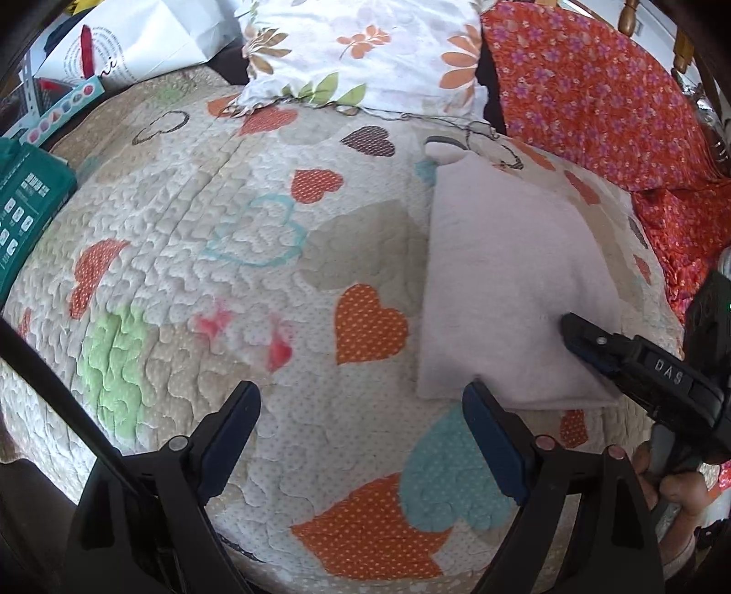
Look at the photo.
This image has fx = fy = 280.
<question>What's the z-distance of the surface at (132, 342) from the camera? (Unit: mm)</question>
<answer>157 mm.</answer>
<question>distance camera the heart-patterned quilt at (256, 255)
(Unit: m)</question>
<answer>0.218 m.</answer>
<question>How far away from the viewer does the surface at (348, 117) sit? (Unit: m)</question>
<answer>0.349 m.</answer>
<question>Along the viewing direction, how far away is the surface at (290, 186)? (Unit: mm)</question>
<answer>269 mm.</answer>
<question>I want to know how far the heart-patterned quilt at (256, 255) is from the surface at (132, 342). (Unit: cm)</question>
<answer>12.4 cm.</answer>
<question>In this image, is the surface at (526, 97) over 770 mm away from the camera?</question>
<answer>Nope.</answer>
